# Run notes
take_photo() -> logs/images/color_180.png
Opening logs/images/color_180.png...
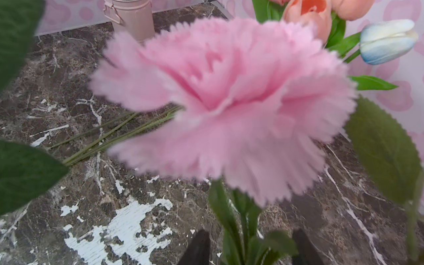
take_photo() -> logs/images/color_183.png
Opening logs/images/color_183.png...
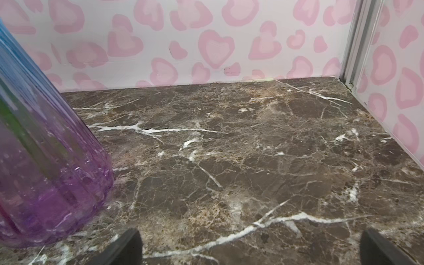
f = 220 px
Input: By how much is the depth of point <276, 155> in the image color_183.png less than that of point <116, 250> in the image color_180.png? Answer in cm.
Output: 6.3 cm
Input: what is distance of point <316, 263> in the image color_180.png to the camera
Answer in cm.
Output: 7.1 cm
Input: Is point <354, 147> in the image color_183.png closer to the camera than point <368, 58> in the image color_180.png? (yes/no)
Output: No
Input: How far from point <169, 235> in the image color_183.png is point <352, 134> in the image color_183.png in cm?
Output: 27.0 cm
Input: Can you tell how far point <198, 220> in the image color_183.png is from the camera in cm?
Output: 23.6 cm
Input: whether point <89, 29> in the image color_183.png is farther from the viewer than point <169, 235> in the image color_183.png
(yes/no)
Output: Yes
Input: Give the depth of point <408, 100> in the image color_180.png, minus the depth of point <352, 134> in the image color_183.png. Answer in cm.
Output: 5.6 cm
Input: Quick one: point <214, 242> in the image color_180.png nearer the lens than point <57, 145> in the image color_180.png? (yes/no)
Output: Yes
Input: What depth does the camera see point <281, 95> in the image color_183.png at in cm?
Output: 39.9 cm
